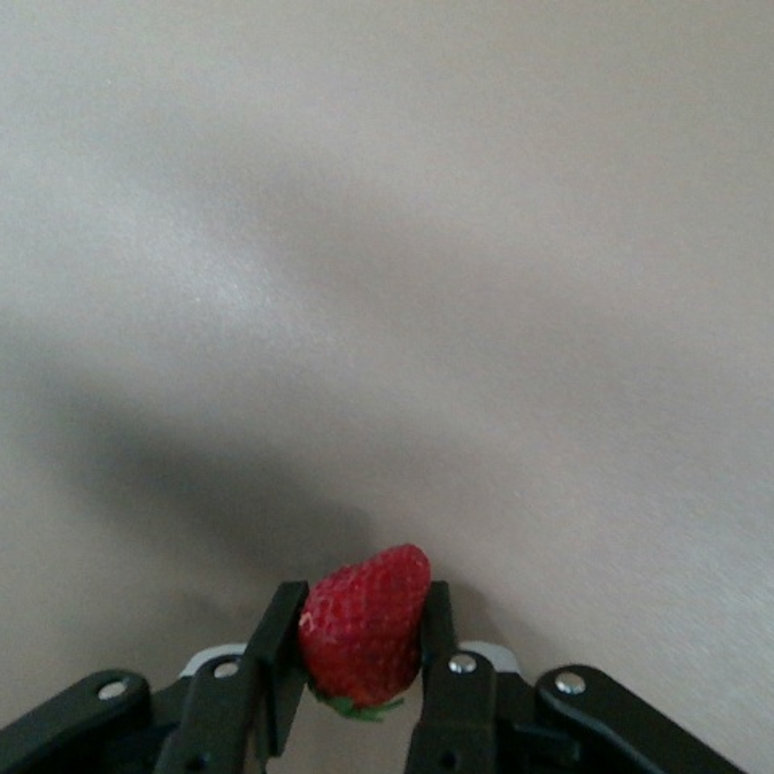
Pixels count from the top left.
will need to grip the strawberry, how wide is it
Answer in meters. 0.026 metres
